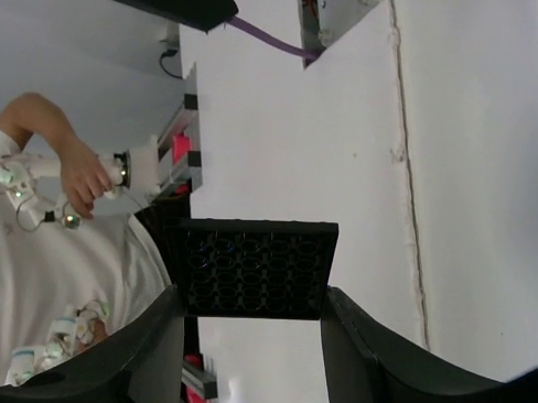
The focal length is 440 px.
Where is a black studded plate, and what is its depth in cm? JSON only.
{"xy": [255, 269], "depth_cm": 13.3}
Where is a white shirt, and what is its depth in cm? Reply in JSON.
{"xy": [1, 263], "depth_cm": 89.1}
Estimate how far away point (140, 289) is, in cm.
106.0
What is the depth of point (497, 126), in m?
0.254
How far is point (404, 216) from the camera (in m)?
0.325
